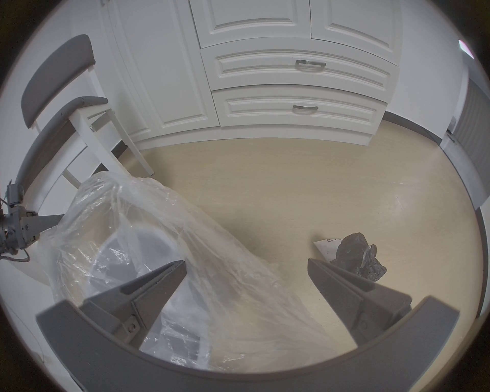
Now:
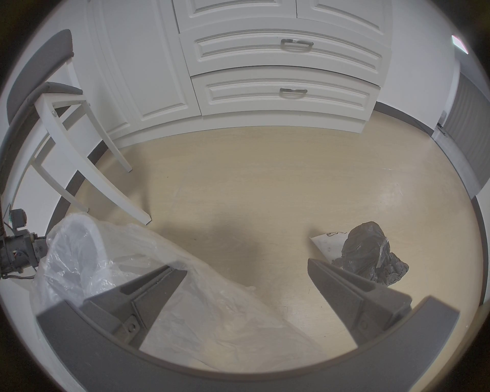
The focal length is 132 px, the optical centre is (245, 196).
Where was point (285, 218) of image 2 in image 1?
[293, 224]
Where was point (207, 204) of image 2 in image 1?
[227, 210]
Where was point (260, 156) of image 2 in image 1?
[273, 168]
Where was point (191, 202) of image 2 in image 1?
[213, 207]
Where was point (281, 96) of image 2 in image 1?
[294, 112]
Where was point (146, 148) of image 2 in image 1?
[166, 153]
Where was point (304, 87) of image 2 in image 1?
[315, 105]
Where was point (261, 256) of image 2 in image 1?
[272, 255]
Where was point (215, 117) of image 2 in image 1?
[232, 128]
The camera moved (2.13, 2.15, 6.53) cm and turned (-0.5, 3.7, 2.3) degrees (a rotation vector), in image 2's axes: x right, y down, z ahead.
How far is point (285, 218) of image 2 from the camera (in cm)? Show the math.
In image 1: (293, 224)
Lens distortion: small
With the camera's turn undone = (293, 224) rotated by (0.5, -3.7, -2.3) degrees = (285, 220)
Disparity in y = 220 - 218 = 2 px, too small to triangulate
Estimated depth ≈ 31.4 cm
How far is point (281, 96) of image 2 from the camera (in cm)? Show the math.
In image 1: (294, 112)
Lens distortion: too large to triangulate
Estimated depth ≈ 44.3 cm
